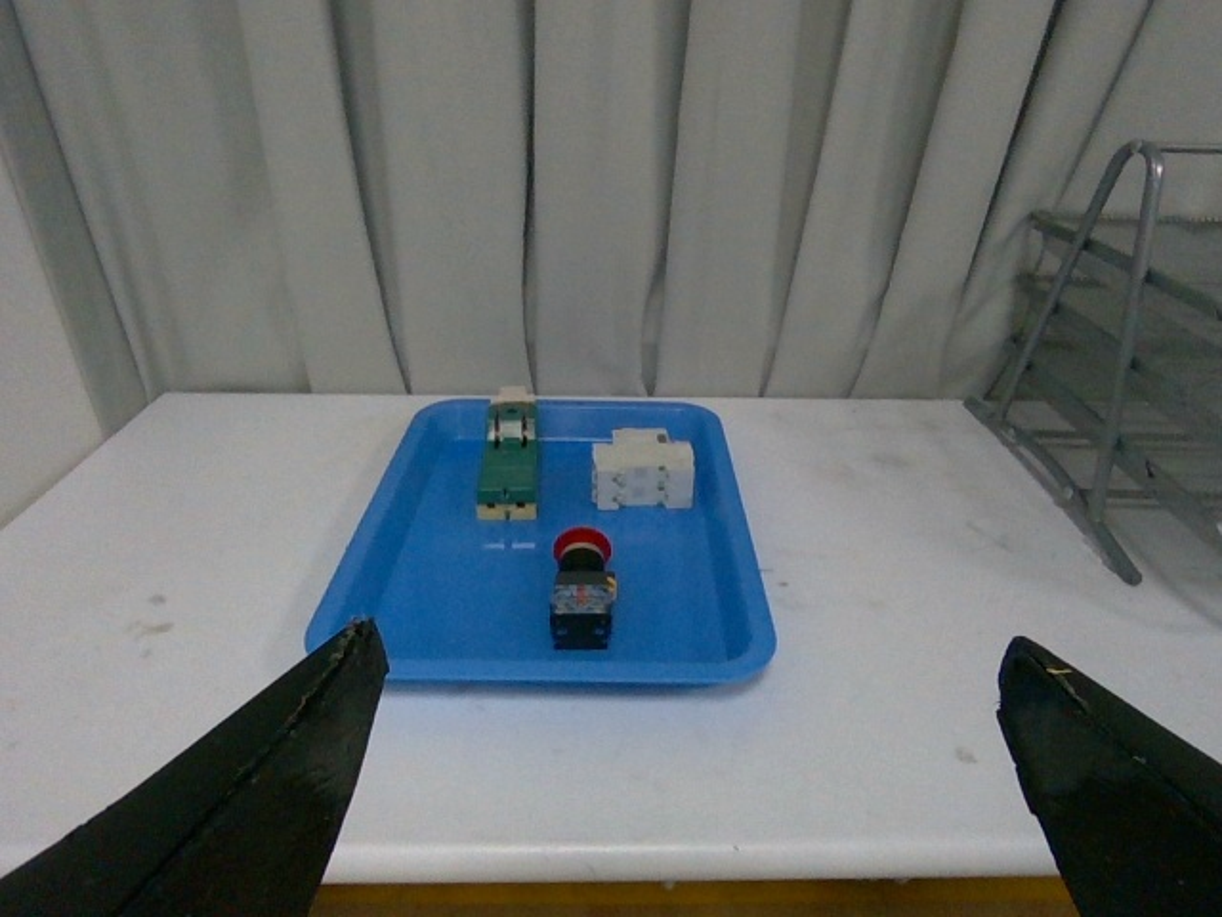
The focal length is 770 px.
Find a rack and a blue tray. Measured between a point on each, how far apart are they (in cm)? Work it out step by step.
Rack: pixel (1110, 386), depth ~ 57.4 cm
Blue tray: pixel (455, 587), depth ~ 51.6 cm
Gap in the image plane ~ 50.5 cm
Depth gap = 57.4 - 51.6 = 5.8 cm
Total distance = sqrt(gap in the image plane**2 + depth gap**2) = sqrt(50.5**2 + 5.8**2) = 50.8 cm
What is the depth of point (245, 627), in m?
0.479
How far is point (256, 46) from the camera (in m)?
0.583
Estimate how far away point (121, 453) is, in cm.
67.0
